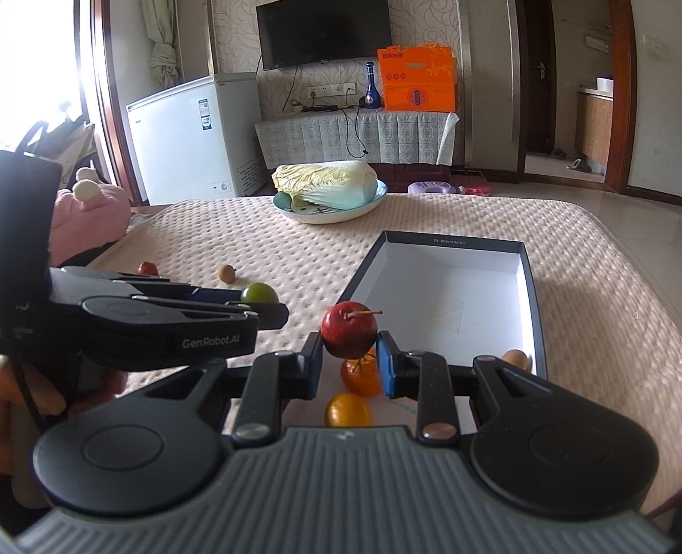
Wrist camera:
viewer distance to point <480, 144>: 184.7 cm
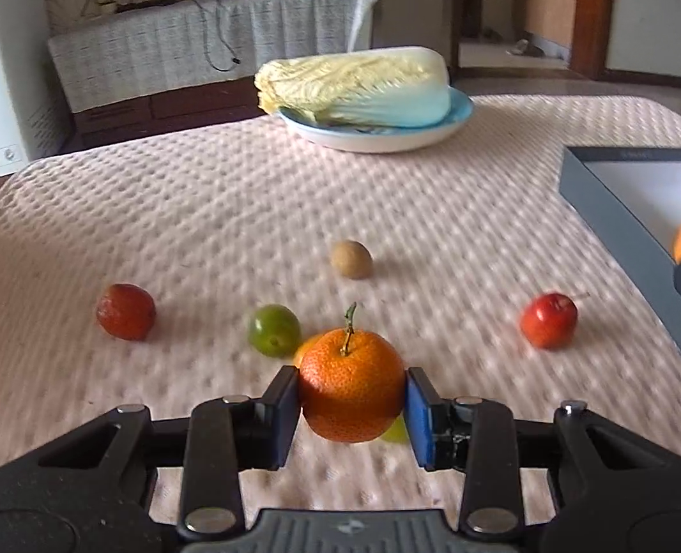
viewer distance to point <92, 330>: 26.4 cm
